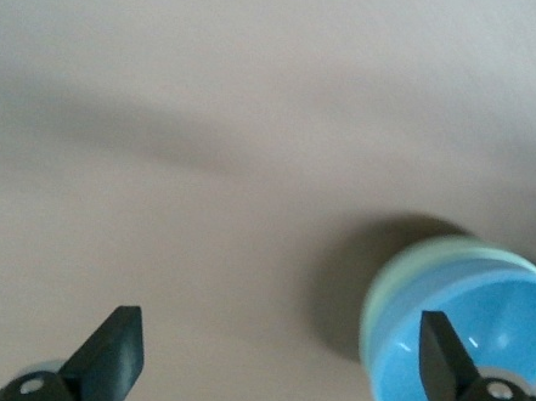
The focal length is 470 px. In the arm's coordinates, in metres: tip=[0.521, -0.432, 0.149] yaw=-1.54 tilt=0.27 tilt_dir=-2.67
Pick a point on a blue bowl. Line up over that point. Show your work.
Blue bowl: pixel (508, 315)
Where the gripper would land: (267, 176)
Gap right in the picture ~ 0.156 m
Gap up in the picture ~ -0.095 m
Picture right, in the arm's axes = (cos(yaw), sin(yaw)) = (cos(-1.54), sin(-1.54)) = (0.031, -1.000)
Picture up, in the arm's axes = (-sin(yaw), cos(yaw)) = (1.000, 0.031)
Move = gap right * picture right + gap up * picture up = 0.156 * (0.031, -1.000) + (-0.095) * (1.000, 0.031) = (-0.090, -0.159) m
New position = tip + move = (0.521, -0.432) + (-0.090, -0.159) = (0.431, -0.591) m
Distance to move = sqrt((-0.090)**2 + (-0.159)**2) = 0.183 m
Lined up to begin with (within 0.02 m)? 0.183 >= 0.02, so no
